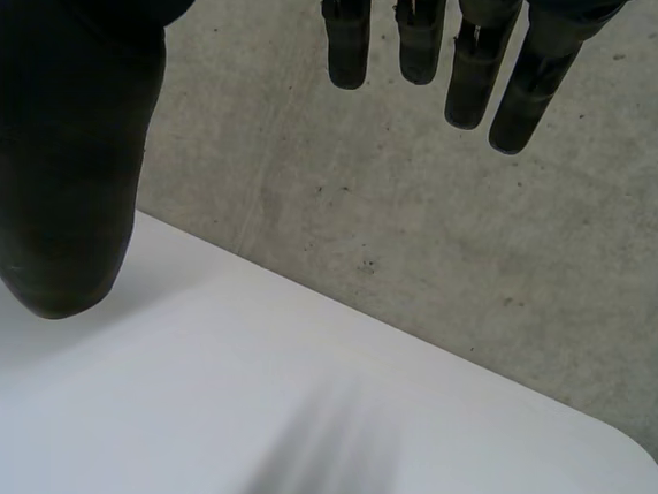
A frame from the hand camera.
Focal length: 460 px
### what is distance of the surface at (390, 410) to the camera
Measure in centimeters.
approximately 50.3 centimeters

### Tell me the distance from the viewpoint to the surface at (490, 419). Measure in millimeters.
approximately 546 millimeters

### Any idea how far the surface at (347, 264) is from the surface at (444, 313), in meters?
approximately 0.161 meters

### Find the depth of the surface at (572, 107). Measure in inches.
approximately 22.6 inches

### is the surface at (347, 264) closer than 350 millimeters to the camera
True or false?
false

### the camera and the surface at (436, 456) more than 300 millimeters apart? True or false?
true

